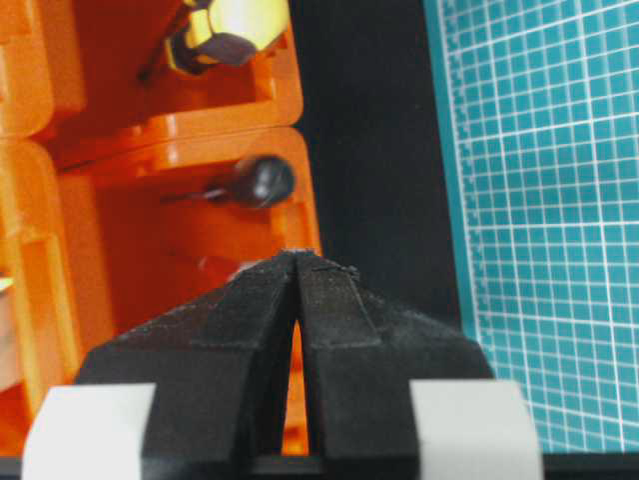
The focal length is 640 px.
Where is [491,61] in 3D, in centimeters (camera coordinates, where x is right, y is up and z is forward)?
(9.9, 9.4, 34.2)

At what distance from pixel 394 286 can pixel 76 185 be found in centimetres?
25.5

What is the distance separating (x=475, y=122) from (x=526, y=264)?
0.08m

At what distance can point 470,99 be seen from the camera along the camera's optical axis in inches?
14.03

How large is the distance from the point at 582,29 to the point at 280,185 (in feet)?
0.59

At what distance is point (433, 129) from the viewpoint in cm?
38.1

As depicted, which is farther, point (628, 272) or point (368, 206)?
point (368, 206)

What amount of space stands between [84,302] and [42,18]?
0.308 feet

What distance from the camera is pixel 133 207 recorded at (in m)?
0.37

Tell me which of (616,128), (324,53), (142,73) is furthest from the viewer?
(324,53)

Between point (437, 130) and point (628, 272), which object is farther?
point (437, 130)

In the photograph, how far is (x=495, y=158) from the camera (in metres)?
0.35

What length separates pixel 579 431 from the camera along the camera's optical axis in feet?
1.10

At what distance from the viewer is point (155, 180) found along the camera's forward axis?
0.31 metres

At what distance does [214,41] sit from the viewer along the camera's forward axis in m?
0.22

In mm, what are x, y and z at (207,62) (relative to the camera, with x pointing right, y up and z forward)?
(-41, 70, 256)

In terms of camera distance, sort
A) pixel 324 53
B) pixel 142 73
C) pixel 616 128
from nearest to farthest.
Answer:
pixel 616 128
pixel 142 73
pixel 324 53

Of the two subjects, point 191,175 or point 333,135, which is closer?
point 191,175

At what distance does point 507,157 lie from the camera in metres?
0.34

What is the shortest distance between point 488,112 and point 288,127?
0.15m

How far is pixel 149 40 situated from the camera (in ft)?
1.17

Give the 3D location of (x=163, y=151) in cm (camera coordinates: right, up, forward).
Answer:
(-5.5, 3.2, 24.0)

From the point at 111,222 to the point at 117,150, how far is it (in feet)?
0.33
